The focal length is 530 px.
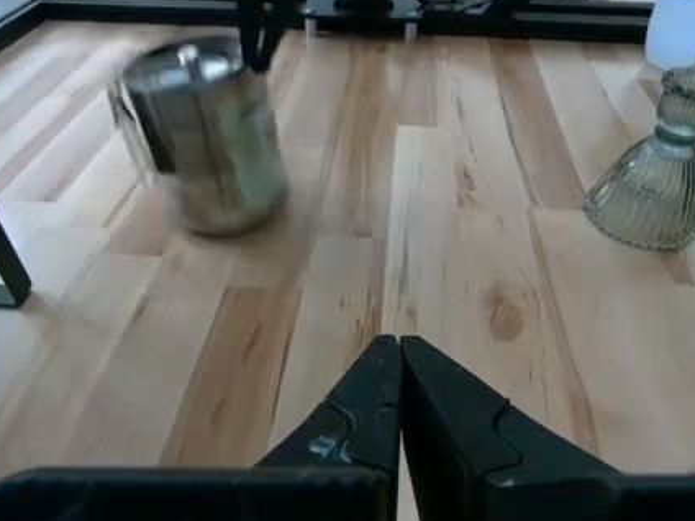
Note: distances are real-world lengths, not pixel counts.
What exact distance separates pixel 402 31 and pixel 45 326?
0.464m

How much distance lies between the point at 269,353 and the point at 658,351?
0.634 ft

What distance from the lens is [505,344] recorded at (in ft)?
0.867

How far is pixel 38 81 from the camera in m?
0.500

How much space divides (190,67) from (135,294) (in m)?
0.126

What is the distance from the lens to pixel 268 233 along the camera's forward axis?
332 mm

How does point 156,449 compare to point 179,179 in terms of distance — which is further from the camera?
point 179,179

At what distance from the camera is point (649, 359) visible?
256mm

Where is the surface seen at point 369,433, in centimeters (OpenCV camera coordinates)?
(0.3, 2.2, 6.6)

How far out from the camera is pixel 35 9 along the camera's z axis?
608 mm

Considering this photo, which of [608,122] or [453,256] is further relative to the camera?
[608,122]

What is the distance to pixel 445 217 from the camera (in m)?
0.343

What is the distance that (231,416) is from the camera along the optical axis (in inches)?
9.25

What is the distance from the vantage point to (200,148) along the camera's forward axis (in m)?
0.293

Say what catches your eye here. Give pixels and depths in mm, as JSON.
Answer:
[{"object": "tin", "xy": [202, 135], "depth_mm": 289}]

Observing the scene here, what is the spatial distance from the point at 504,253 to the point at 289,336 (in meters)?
0.139

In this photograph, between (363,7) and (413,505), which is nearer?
(413,505)

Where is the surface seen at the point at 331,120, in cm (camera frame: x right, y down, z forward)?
(-1.3, -11.5, 44.0)
